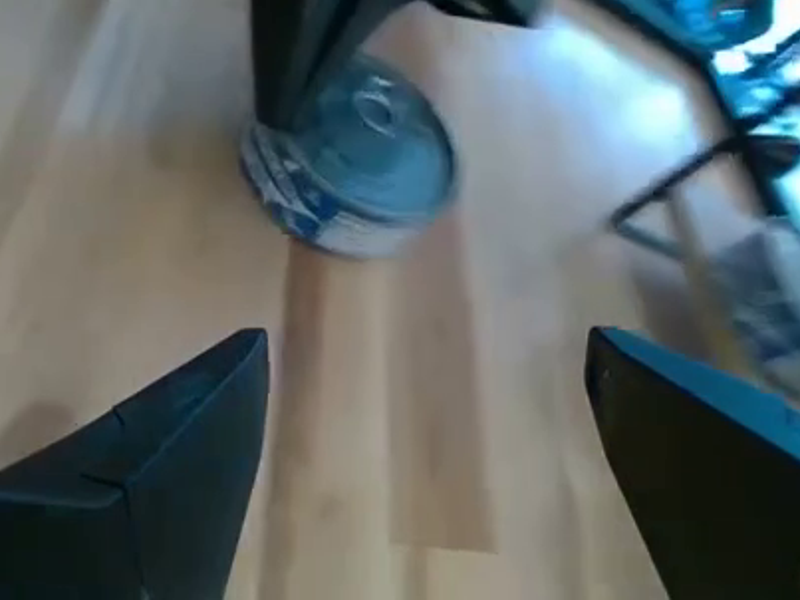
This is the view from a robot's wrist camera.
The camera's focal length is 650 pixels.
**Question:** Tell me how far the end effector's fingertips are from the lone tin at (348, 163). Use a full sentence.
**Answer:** The separation between the fingertips and the lone tin at (348, 163) measures 0.142m.

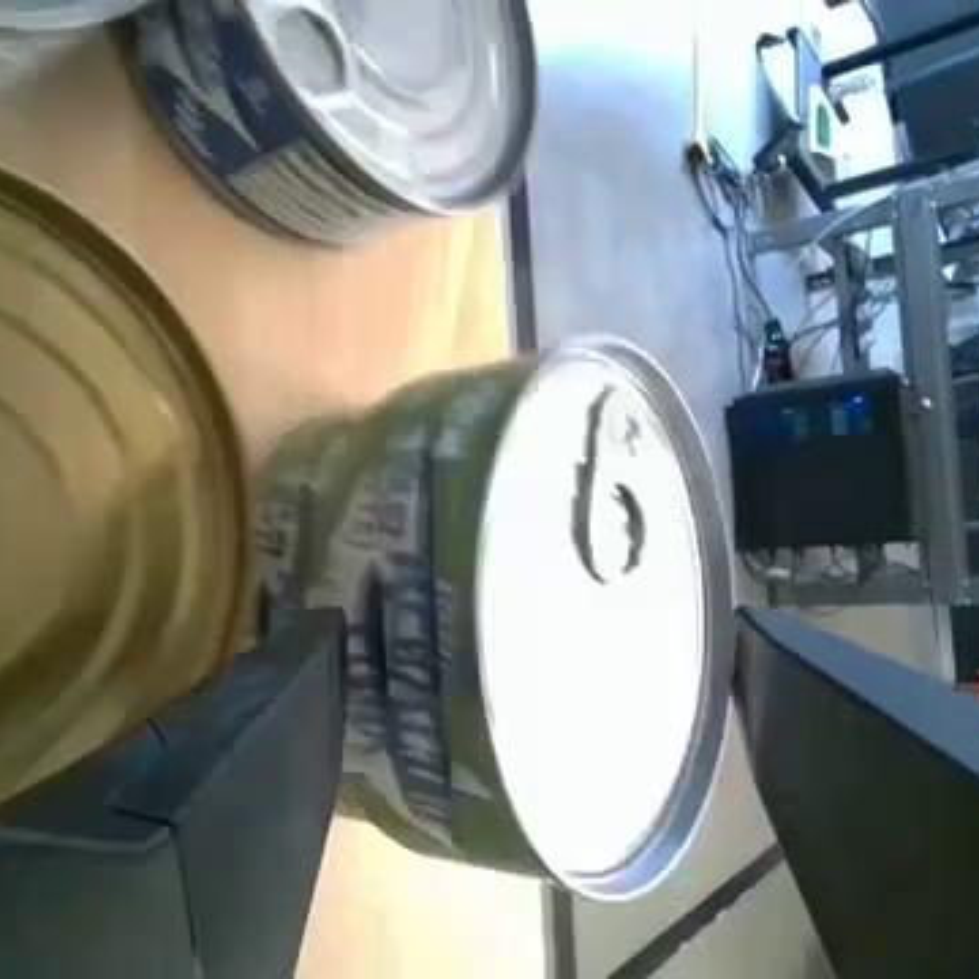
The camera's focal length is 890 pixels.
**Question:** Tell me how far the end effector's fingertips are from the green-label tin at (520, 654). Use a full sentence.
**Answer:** The separation between the fingertips and the green-label tin at (520, 654) measures 0.011m.

